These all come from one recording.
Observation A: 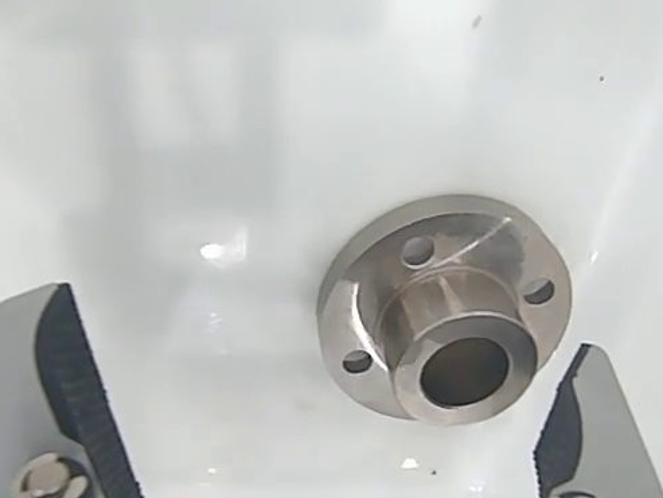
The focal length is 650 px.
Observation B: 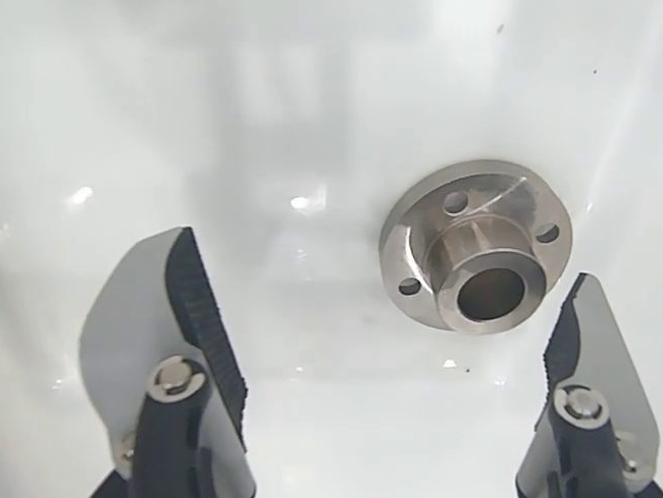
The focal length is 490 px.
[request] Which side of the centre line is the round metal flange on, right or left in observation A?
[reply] Right
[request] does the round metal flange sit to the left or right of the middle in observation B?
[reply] Right
